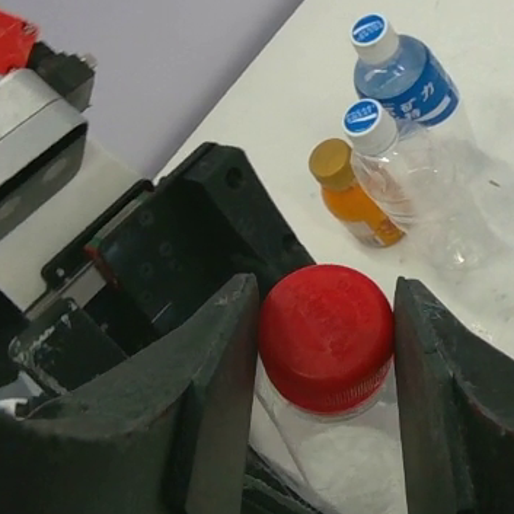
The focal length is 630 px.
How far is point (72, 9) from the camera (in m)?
0.671
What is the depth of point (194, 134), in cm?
81.5
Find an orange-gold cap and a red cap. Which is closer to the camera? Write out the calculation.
Orange-gold cap: at (329, 162), depth ≈ 53.2 cm
Red cap: at (325, 332), depth ≈ 13.3 cm
Depths: 13.3 < 53.2
Closer to the camera: red cap
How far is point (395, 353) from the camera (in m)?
0.130
